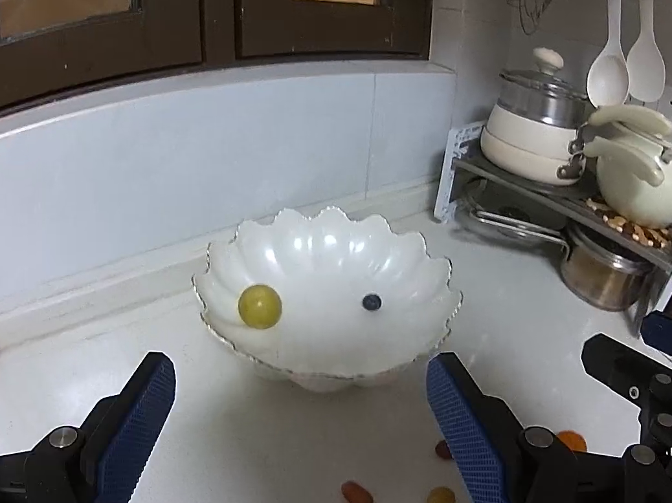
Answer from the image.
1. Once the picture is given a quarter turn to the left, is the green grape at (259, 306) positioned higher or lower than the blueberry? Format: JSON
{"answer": "lower"}
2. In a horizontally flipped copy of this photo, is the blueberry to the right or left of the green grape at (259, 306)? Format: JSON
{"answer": "left"}
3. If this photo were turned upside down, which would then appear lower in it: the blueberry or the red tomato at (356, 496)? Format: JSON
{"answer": "the blueberry"}
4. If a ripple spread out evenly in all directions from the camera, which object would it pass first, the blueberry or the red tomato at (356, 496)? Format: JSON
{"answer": "the red tomato"}
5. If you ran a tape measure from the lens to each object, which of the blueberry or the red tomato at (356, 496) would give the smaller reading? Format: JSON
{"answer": "the red tomato"}
